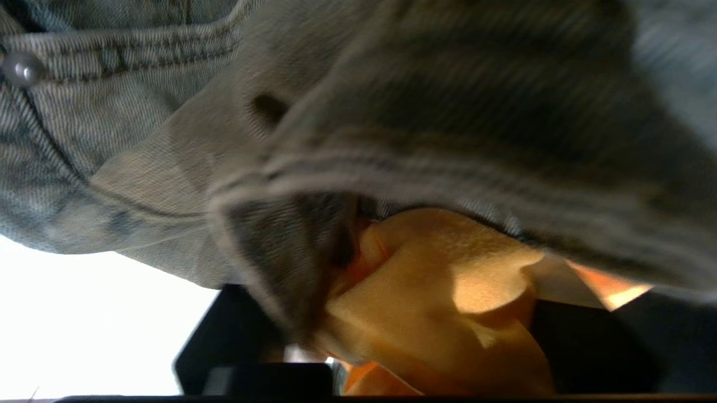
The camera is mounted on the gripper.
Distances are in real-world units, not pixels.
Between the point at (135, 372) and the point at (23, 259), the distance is 0.180m.
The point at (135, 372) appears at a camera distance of 0.441m.
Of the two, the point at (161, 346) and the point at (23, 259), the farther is the point at (161, 346).
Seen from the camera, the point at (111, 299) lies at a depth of 0.419m.
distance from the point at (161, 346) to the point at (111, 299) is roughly 0.085m
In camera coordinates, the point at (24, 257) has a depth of 0.384m.
